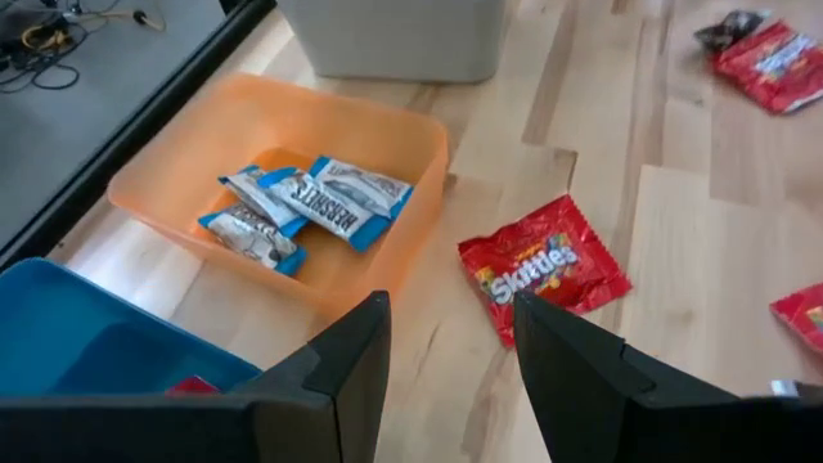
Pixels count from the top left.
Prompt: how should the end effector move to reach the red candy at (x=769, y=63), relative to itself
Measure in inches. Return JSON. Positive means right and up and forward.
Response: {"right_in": 10.3, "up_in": 2.8, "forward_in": 9.8}

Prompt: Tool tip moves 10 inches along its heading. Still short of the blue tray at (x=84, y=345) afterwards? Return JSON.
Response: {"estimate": false}

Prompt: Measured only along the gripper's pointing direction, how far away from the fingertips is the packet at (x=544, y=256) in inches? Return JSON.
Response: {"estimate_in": 5.3}

